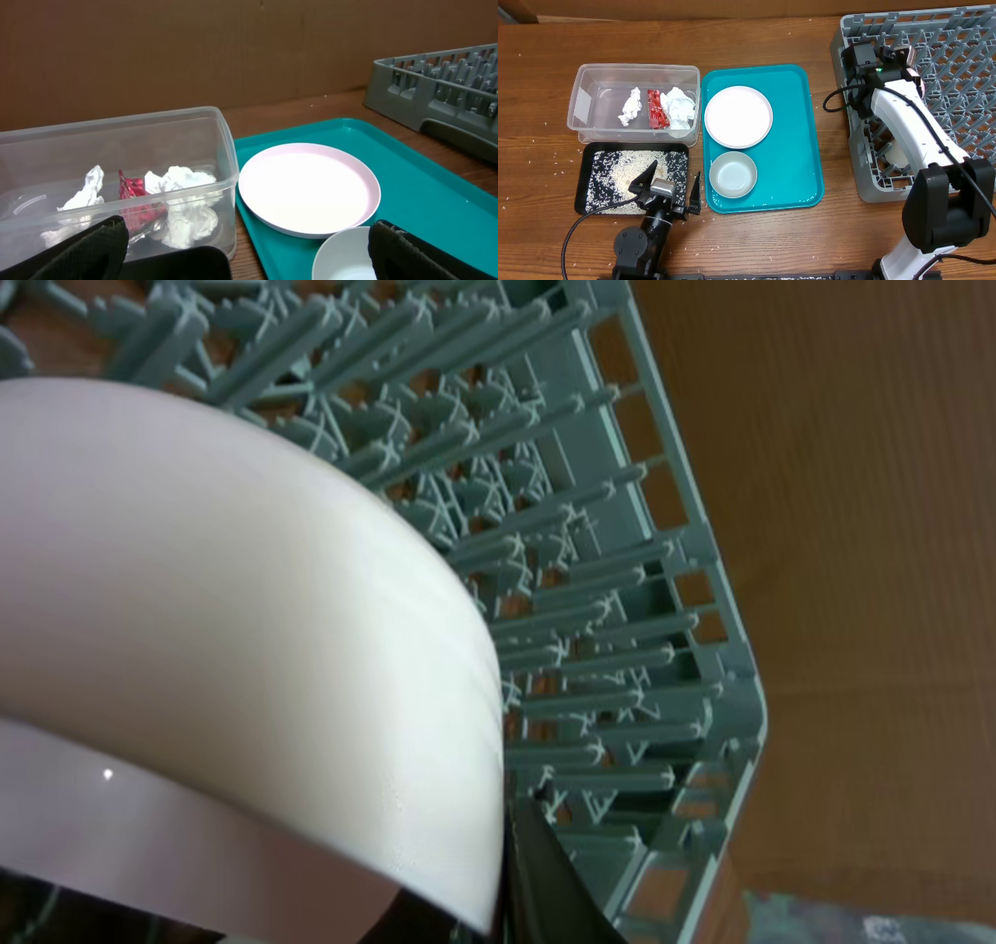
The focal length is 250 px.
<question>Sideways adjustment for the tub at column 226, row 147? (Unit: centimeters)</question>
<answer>left: 2.4 cm</answer>
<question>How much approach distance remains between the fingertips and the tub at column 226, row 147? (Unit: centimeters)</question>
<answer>16.7 cm</answer>
